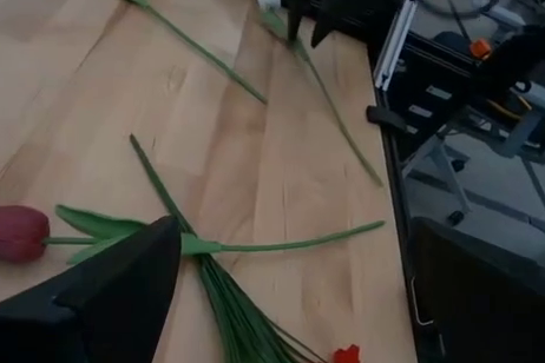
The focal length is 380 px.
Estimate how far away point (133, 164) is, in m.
0.314
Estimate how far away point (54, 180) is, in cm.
27.9
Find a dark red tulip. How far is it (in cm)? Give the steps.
Pixel: (4, 235)
Edge pixels: (4, 205), (4, 261)
Apparent span = 261 - 205 = 56 px
Real span ≈ 3.2 cm
Depth = focal length * real span / apparent span = 380 * 3.2 / 56 = 21.7 cm
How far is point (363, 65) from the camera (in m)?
0.573
